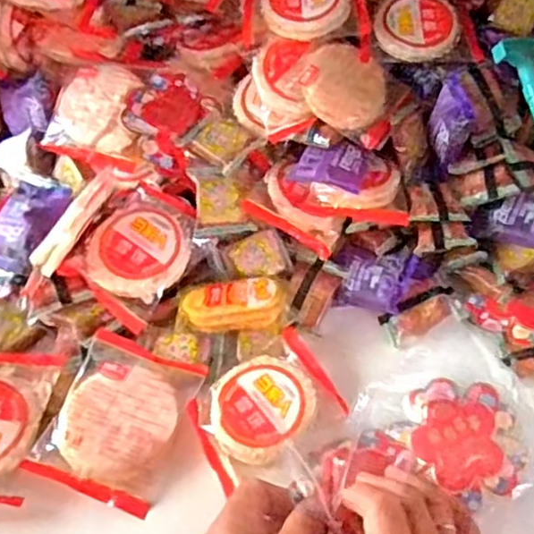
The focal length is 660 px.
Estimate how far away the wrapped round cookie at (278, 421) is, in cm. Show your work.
Opposite edges: (209, 464), (331, 376)
Real span ≈ 11.1 cm
Span in the image = sqrt((331 - 209)^2 + (464 - 376)^2) = 150 px
Distance = focal length * real span / span in the image = 660 * 11.1 / 150 = 48.8 cm
